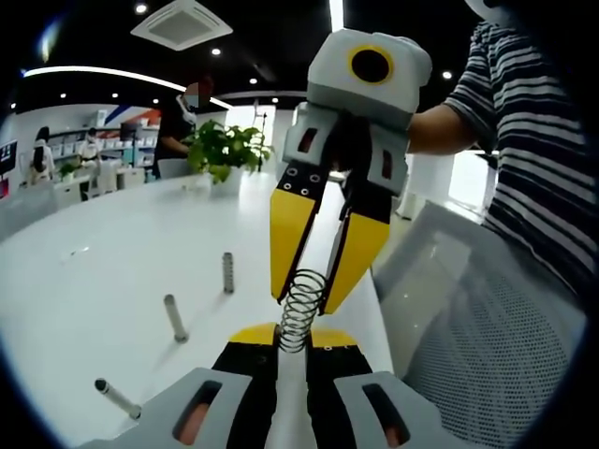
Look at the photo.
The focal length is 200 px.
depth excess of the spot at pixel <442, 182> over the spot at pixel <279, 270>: 329 cm
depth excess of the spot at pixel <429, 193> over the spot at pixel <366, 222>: 360 cm
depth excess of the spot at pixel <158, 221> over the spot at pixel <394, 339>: 22 cm
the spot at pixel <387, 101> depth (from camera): 10 cm
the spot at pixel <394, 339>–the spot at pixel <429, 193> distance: 461 cm
